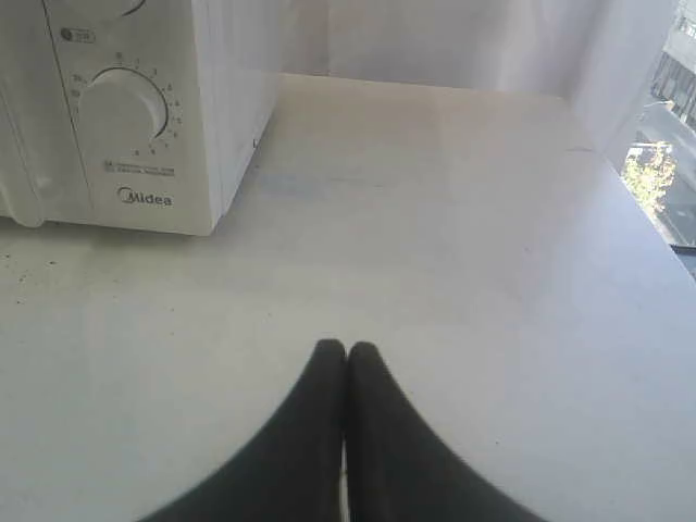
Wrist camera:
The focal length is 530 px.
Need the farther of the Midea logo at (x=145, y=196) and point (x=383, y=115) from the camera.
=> Point (x=383, y=115), by depth.
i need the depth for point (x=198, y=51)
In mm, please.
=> That's 304 millimetres.
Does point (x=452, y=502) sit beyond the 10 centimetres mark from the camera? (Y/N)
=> N.
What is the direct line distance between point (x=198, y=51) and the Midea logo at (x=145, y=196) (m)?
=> approx 0.107 metres
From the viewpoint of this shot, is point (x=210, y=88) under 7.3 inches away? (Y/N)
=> N.
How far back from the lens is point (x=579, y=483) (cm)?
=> Depth: 26.3 centimetres.
